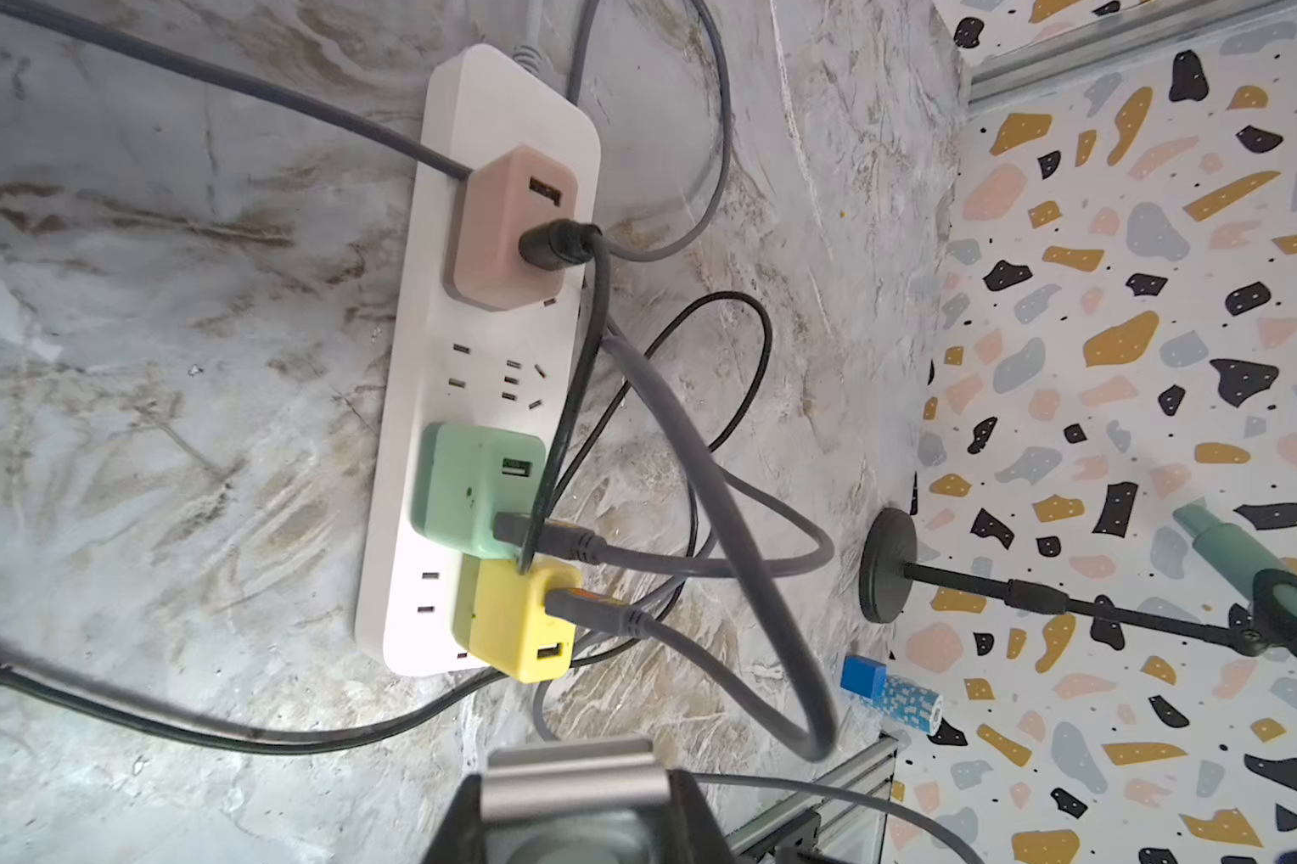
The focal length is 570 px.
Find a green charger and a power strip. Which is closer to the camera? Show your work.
Green charger: pixel (480, 468), depth ≈ 18.5 cm
Power strip: pixel (480, 365), depth ≈ 23.0 cm
Depths: 18.5 < 23.0
Closer: green charger
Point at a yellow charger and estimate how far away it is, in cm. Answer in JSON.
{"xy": [508, 634], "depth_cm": 20.8}
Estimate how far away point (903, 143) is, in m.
0.534
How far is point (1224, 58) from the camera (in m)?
0.535
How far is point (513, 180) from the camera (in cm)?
17.8
